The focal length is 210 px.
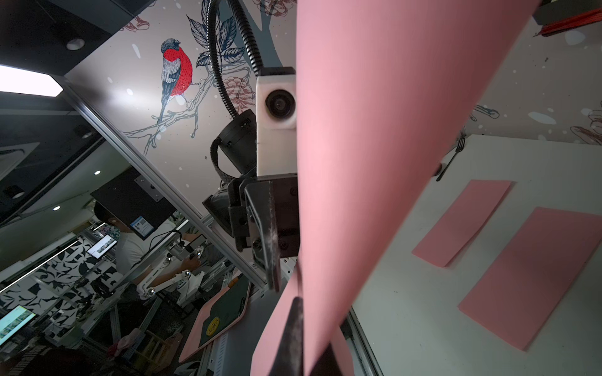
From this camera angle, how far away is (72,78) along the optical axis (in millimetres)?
625

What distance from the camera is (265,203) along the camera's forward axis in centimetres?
15.2

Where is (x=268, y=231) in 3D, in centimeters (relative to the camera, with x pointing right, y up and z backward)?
(-2.1, -2.7, -13.4)

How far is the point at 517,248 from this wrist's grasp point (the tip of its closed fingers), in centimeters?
58.8

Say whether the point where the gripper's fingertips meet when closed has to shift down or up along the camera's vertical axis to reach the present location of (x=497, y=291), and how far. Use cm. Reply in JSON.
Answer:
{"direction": "down", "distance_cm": 14.6}

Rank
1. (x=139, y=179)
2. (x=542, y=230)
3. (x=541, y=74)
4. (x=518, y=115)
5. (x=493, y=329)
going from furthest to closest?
(x=139, y=179), (x=518, y=115), (x=541, y=74), (x=542, y=230), (x=493, y=329)

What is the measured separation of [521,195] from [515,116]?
0.296 m

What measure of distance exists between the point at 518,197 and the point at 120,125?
3.811 feet

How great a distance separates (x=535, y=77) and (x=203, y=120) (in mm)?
988

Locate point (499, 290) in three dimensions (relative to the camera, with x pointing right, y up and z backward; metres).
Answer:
(0.390, -0.194, -0.418)

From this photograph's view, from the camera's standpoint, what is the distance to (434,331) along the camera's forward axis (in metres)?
0.436

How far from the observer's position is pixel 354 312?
0.571 m

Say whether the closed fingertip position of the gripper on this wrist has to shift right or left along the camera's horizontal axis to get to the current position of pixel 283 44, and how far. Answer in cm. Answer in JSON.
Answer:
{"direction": "left", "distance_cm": 6.3}

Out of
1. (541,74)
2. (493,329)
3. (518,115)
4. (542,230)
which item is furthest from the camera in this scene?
(518,115)

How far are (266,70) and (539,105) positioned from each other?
33.06 inches

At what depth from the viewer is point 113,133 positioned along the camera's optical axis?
66.4cm

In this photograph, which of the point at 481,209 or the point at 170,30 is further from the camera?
the point at 170,30

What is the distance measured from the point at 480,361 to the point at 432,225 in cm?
32.2

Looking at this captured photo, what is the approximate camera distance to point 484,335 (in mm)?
384

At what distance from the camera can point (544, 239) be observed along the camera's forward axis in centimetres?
43.4

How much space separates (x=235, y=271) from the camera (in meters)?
1.159

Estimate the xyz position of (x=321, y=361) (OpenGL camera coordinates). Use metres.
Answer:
(0.006, -0.051, -0.066)

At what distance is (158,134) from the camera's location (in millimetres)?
713

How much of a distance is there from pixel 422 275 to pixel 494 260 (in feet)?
0.492

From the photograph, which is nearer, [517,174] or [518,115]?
[517,174]

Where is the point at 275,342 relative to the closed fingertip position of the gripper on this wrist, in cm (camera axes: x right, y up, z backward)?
(-1.0, -0.2, 1.8)

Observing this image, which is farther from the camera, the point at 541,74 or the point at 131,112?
the point at 131,112
